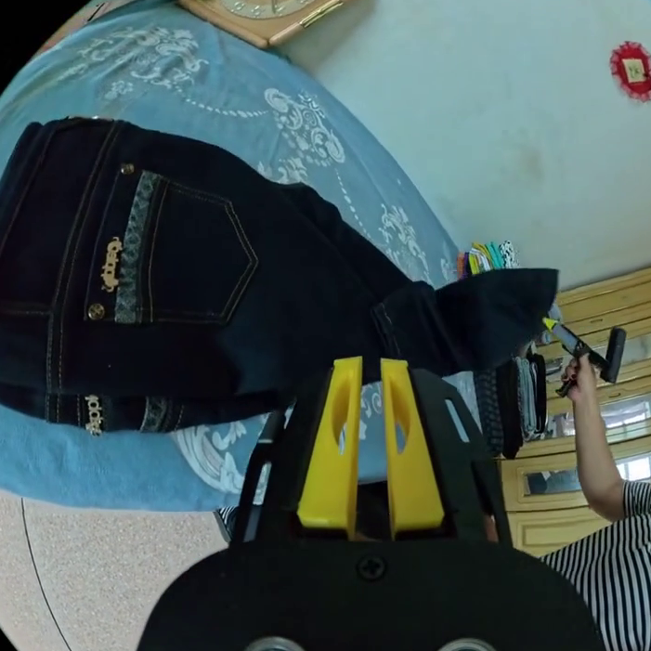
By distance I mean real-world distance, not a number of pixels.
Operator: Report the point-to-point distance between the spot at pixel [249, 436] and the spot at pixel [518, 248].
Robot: About 1.99 m
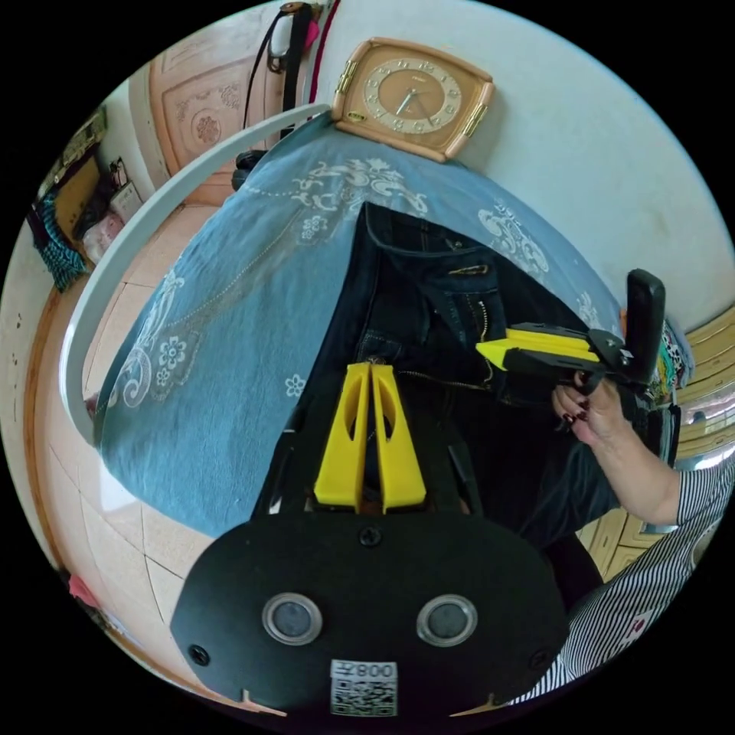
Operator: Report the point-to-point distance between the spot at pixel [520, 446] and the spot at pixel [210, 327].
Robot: About 0.58 m
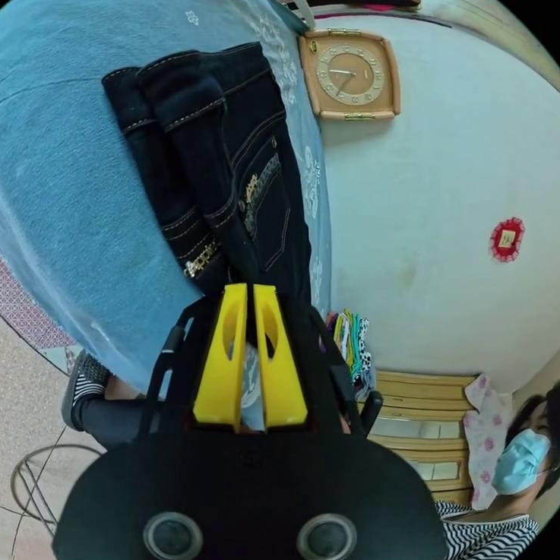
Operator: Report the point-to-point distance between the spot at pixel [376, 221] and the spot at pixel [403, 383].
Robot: About 2.10 m
